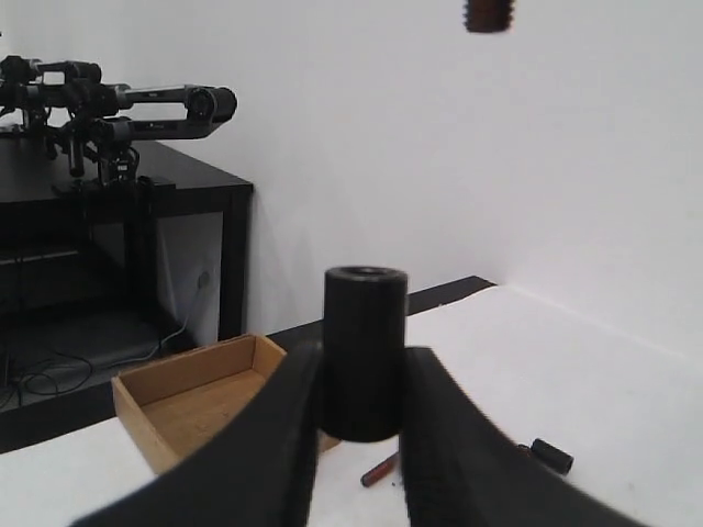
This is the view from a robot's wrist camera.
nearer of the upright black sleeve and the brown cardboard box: the upright black sleeve
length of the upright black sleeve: 3.5 cm
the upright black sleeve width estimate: 1.7 cm
